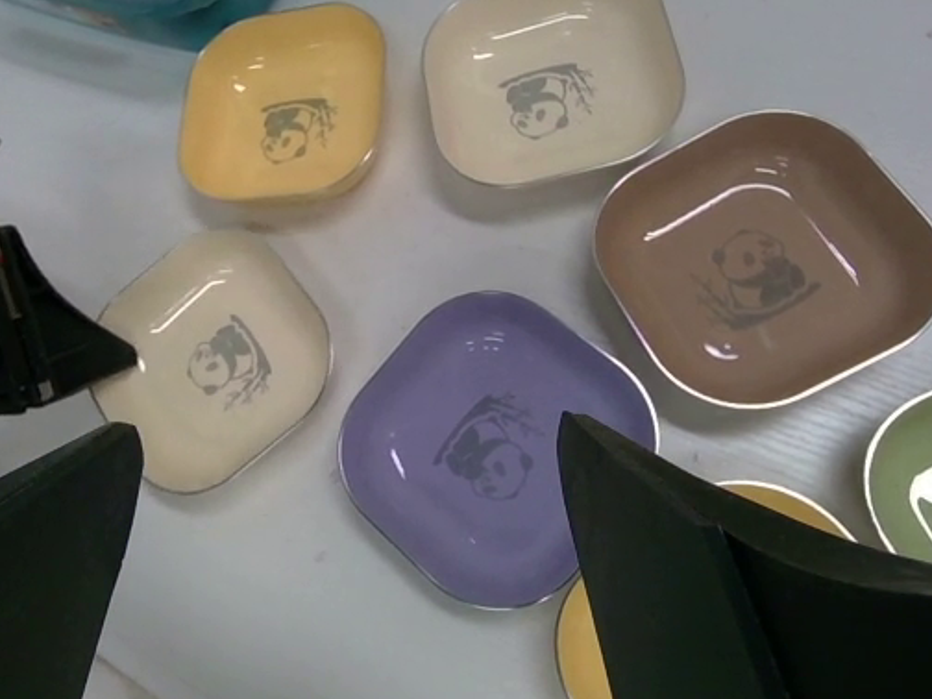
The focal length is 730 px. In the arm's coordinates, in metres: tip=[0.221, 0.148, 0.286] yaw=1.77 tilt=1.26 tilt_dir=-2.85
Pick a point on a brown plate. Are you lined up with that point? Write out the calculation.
Brown plate: pixel (766, 261)
Spot straight below the gripper: (506, 550)
Gap right in the image ≈ 0.150 m
Gap up in the image ≈ 0.141 m
Image right, in the arm's axes = (cos(yaw), sin(yaw)) = (cos(1.77), sin(1.77)) = (-0.198, 0.980)
Image up, in the arm's axes = (-sin(yaw), cos(yaw)) = (-0.980, -0.198)
Move = gap right × image right + gap up × image up = 0.150 × (-0.198, 0.980) + 0.141 × (-0.980, -0.198) = (-0.168, 0.119) m
Target = tip + move = (0.221, 0.148) + (-0.168, 0.119) = (0.053, 0.267) m
Distance to move = √((-0.168)² + 0.119²) = 0.206 m
Lined up (within 0.02 m)? 0.206 ≥ 0.02, so no
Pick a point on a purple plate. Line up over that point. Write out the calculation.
Purple plate: pixel (450, 465)
Spot straight below the gripper: (506, 550)
Gap right in the image ≈ -0.027 m
Gap up in the image ≈ 0.046 m
Image right, in the arm's axes = (cos(yaw), sin(yaw)) = (cos(1.77), sin(1.77)) = (-0.198, 0.980)
Image up, in the arm's axes = (-sin(yaw), cos(yaw)) = (-0.980, -0.198)
Move = gap right × image right + gap up × image up = -0.027 × (-0.198, 0.980) + 0.046 × (-0.980, -0.198) = (-0.040, -0.036) m
Target = tip + move = (0.221, 0.148) + (-0.040, -0.036) = (0.181, 0.112) m
Distance to move = √((-0.040)² + (-0.036)²) = 0.054 m
Lined up before moving (within 0.02 m)? 0.054 ≥ 0.02, so no
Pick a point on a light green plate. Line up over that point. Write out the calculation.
Light green plate: pixel (914, 455)
Spot straight below the gripper: (506, 550)
Gap right in the image ≈ 0.191 m
Gap up in the image ≈ 0.032 m
Image right, in the arm's axes = (cos(yaw), sin(yaw)) = (cos(1.77), sin(1.77)) = (-0.198, 0.980)
Image up, in the arm's axes = (-sin(yaw), cos(yaw)) = (-0.980, -0.198)
Move = gap right × image right + gap up × image up = 0.191 × (-0.198, 0.980) + 0.032 × (-0.980, -0.198) = (-0.069, 0.181) m
Target = tip + move = (0.221, 0.148) + (-0.069, 0.181) = (0.152, 0.329) m
Distance to move = √((-0.069)² + 0.181²) = 0.194 m
Lined up before moving (within 0.02 m)? 0.194 ≥ 0.02, so no
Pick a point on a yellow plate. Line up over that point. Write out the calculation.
Yellow plate: pixel (282, 119)
Spot straight below the gripper: (506, 550)
Gap right in the image ≈ -0.131 m
Gap up in the image ≈ 0.293 m
Image right, in the arm's axes = (cos(yaw), sin(yaw)) = (cos(1.77), sin(1.77)) = (-0.198, 0.980)
Image up, in the arm's axes = (-sin(yaw), cos(yaw)) = (-0.980, -0.198)
Move = gap right × image right + gap up × image up = -0.131 × (-0.198, 0.980) + 0.293 × (-0.980, -0.198) = (-0.261, -0.186) m
Target = tip + move = (0.221, 0.148) + (-0.261, -0.186) = (-0.040, -0.038) m
Distance to move = √((-0.261)² + (-0.186)²) = 0.320 m
Lined up before moving (within 0.02 m)? 0.320 ≥ 0.02, so no
